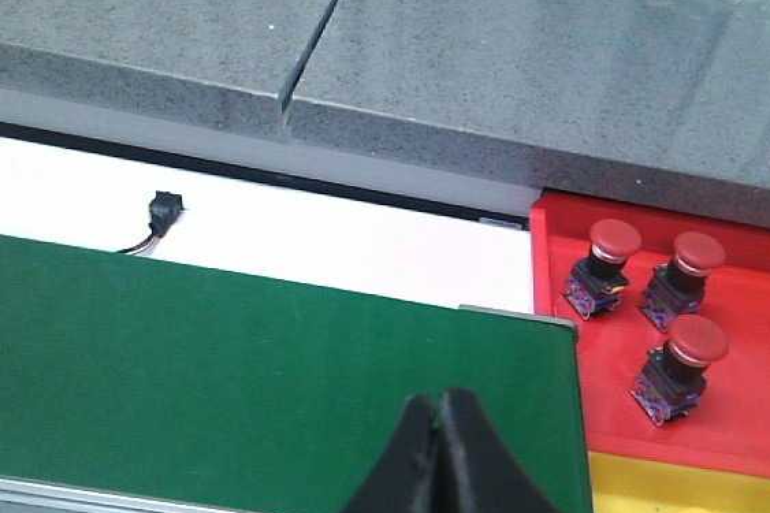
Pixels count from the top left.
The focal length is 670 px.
how wide is the red button at (616, 237), more than 0.048 m? (Y/N)
N.
